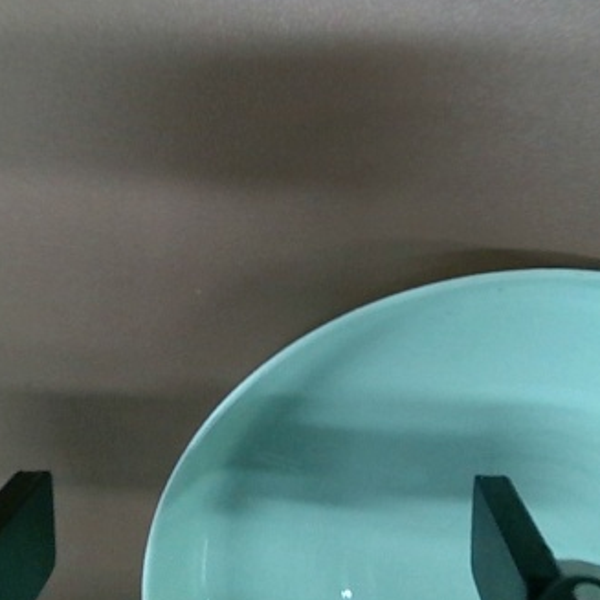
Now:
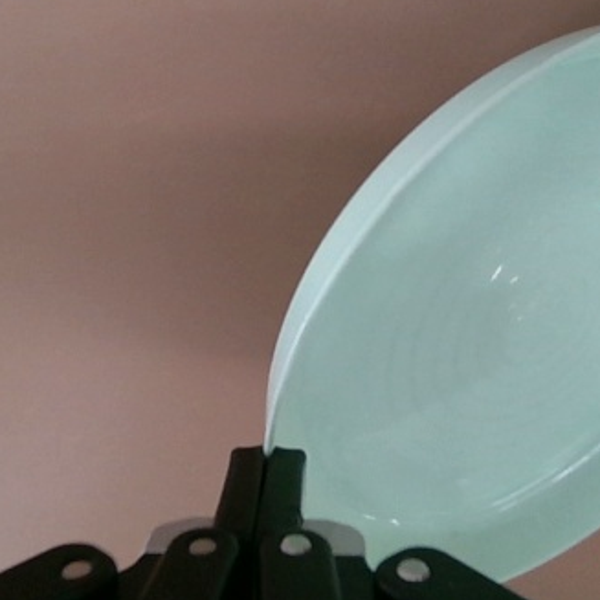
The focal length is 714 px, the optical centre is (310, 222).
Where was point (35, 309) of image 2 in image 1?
out of view
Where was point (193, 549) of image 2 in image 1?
on the gripper
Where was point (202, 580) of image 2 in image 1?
on the gripper
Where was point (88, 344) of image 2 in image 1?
out of view
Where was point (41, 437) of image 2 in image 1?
out of view
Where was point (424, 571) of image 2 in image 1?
on the gripper
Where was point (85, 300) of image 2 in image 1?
out of view
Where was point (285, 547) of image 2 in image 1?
on the gripper
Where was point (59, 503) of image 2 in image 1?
out of view
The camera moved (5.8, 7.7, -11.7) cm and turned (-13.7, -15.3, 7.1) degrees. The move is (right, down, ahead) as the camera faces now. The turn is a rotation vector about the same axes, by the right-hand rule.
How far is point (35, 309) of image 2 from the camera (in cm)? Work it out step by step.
In image 1: out of view, so can't triangulate
Estimated depth ≈ 41.9 cm
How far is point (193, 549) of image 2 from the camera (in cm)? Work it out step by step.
In image 1: it moves with the camera, so can't triangulate
Estimated depth ≈ 11.6 cm
